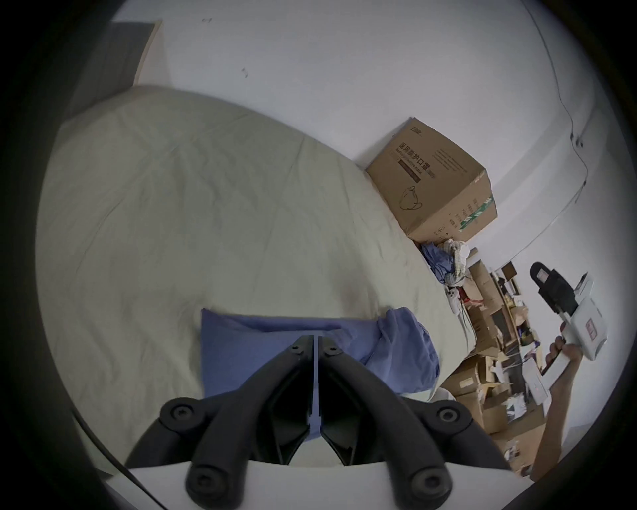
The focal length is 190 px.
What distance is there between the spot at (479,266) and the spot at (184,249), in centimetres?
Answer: about 204.0 centimetres
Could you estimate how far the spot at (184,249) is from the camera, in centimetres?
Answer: about 21.0 centimetres
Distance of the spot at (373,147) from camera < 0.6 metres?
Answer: no
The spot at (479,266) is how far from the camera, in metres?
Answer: about 1.350 metres
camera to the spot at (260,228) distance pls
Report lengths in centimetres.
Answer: about 31.3 centimetres
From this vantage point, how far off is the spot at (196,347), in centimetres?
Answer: about 15.8 centimetres
